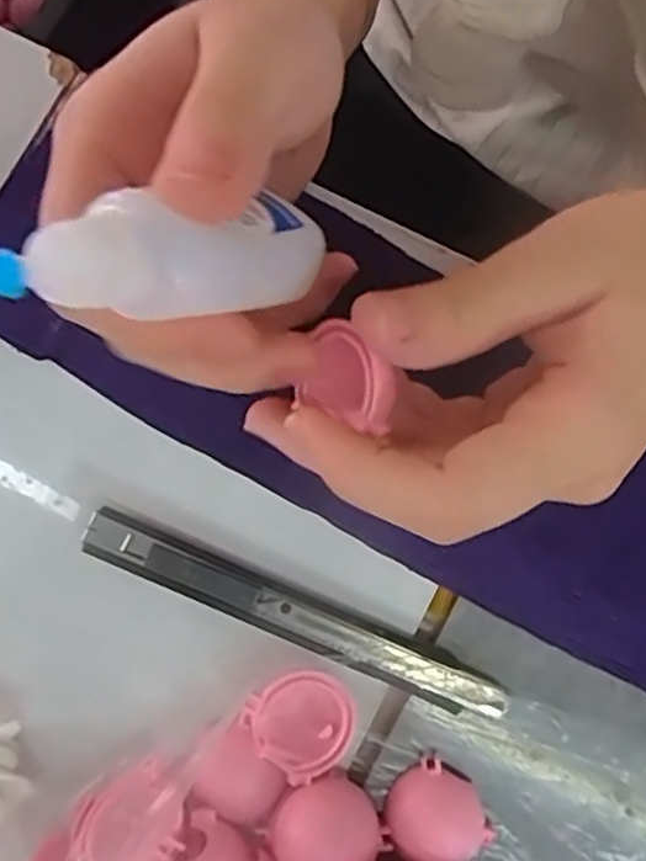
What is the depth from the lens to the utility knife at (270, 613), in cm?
22.9
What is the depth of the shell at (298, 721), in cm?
22.1
